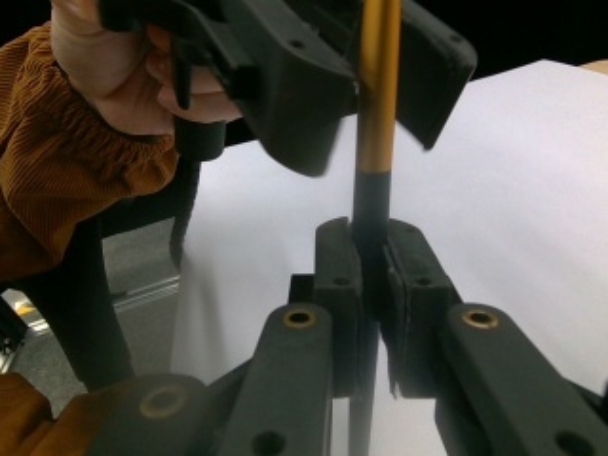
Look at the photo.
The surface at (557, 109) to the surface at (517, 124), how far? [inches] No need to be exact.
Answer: 2 inches.
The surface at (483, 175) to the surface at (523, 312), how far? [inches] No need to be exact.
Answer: 6 inches.
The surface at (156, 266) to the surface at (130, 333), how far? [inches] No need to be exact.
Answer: 12 inches.
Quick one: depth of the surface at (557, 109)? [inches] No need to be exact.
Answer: 16 inches.
